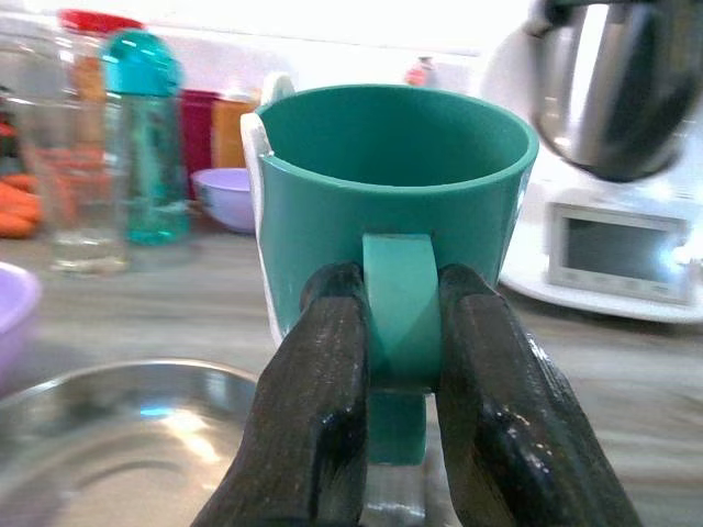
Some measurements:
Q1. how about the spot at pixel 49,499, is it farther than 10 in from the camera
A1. no

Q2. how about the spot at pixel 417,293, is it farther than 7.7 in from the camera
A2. no

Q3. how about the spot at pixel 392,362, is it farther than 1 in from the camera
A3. yes

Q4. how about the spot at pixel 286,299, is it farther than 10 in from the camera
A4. no

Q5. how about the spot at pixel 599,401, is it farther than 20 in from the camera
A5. no

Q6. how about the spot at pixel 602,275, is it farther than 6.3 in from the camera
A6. yes

